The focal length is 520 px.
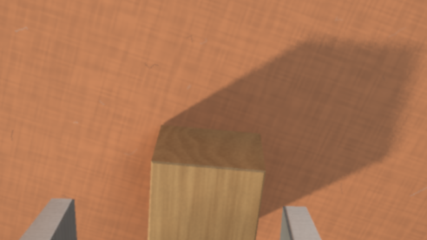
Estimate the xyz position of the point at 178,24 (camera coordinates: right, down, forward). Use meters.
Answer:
(-0.014, -0.037, 0.202)

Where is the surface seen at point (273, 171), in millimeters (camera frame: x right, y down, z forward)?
(26, 22, 228)

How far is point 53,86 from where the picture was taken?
0.702 feet

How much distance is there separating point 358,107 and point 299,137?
0.090 ft

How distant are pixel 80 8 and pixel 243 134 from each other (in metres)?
0.082

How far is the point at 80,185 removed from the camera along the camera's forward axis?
23.3cm

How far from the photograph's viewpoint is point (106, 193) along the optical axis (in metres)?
0.234

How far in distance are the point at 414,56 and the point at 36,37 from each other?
0.149 m

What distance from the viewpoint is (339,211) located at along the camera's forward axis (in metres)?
0.235

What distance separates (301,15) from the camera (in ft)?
0.657

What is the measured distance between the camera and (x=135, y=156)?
0.742 feet

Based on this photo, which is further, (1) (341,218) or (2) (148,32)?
(1) (341,218)

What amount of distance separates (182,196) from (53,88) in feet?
0.233

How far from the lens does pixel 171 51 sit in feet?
0.679

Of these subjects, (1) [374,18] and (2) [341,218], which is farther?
(2) [341,218]

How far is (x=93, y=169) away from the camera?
0.229m
